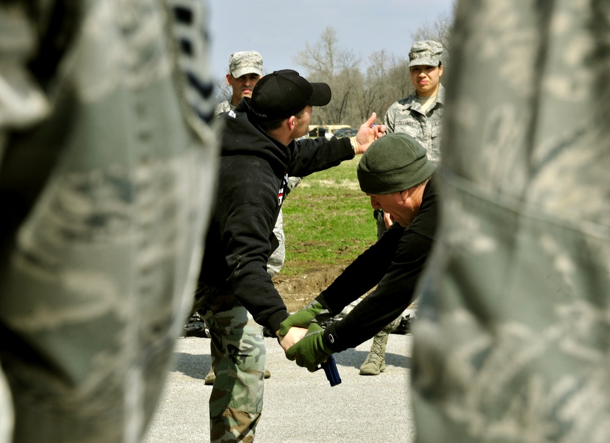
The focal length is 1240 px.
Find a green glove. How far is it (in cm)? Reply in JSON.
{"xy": [310, 349], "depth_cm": 386.2}
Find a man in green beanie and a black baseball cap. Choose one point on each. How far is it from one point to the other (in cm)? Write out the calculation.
Man in green beanie: at (383, 259), depth ≈ 414.0 cm
Black baseball cap: at (286, 95), depth ≈ 430.7 cm
Offset across the image ≈ 65.2 cm
Depth offset = 430.7 - 414.0 = 16.7 cm
Straight-line distance = sqrt(offset across the image^2 + depth offset^2) = sqrt(65.2^2 + 16.7^2) = 67.3 cm
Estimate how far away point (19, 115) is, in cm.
210.2
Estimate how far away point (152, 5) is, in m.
2.19
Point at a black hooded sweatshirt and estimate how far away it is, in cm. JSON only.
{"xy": [255, 207], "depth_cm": 404.5}
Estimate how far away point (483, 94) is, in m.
2.26
